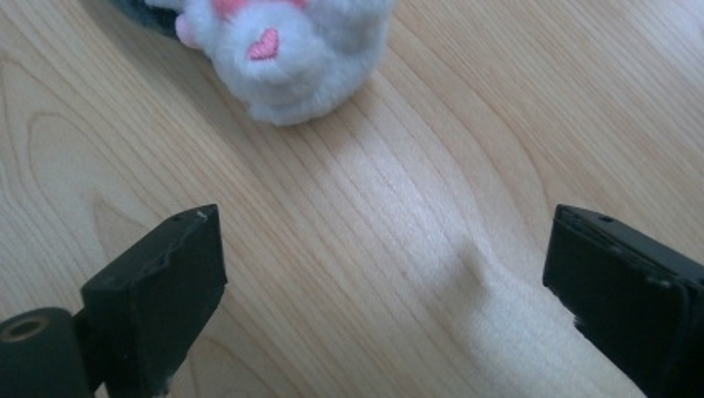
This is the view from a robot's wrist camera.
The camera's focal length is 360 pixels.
The distance between the lens and point (679,178) is 134 mm.
Measured from the camera, point (312,368) is 114 mm away.
The camera sees point (500,208) at a depth of 129 mm.
Comparing point (562,276) with point (180,163), the object at greater depth is point (180,163).
Looking through the camera, point (474,214) is about 128 mm away.
Along the camera's viewing axis, point (347,136) is 133 mm out.
